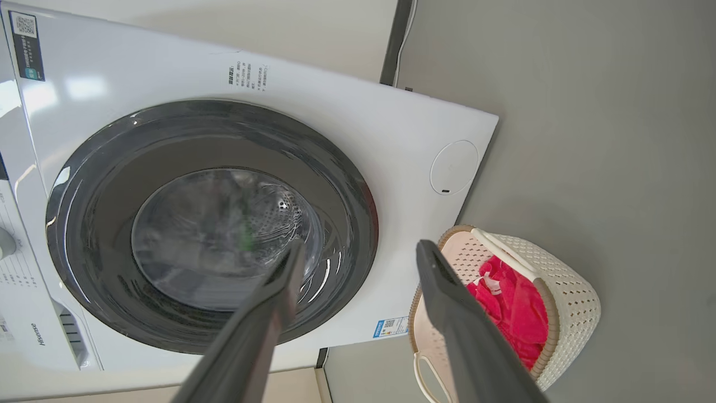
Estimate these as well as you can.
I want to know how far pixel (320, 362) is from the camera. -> Approximately 144.4 cm
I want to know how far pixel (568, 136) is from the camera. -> Approximately 36.0 cm
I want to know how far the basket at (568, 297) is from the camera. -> Approximately 29.1 cm
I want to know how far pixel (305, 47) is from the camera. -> Approximately 71.4 cm
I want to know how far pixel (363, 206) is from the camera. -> Approximately 45.0 cm
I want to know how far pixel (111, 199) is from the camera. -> Approximately 33.9 cm
